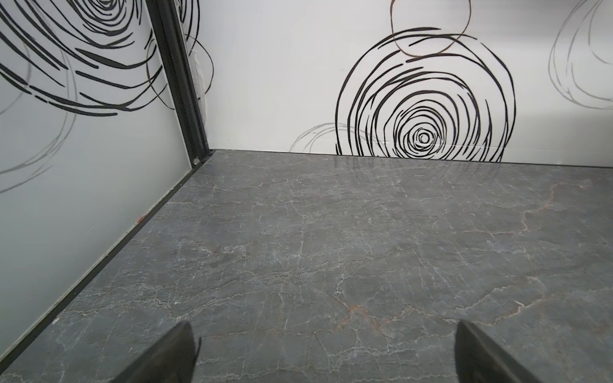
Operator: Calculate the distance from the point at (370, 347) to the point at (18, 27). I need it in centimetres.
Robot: Approximately 42.7 centimetres.
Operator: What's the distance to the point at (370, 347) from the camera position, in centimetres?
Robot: About 22.2 centimetres.
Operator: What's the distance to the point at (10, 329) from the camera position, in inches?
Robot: Around 11.6 inches.
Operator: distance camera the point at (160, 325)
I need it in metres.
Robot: It's 0.251 metres away.
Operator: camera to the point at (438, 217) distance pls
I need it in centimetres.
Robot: Looks like 33.9 centimetres.
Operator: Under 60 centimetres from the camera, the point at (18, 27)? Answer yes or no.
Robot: yes
